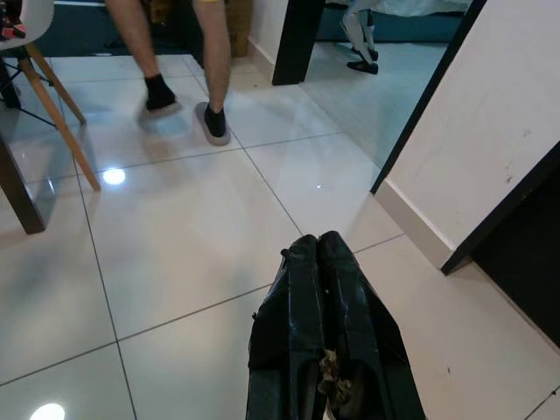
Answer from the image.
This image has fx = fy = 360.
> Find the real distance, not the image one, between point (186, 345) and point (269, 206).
Best guess: 487 mm.
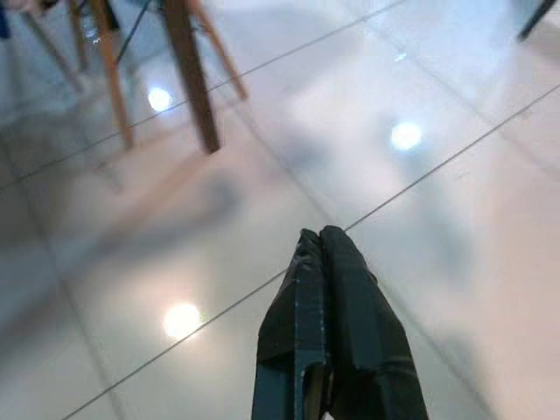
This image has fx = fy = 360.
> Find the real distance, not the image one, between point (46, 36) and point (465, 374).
Best guess: 1184 mm.
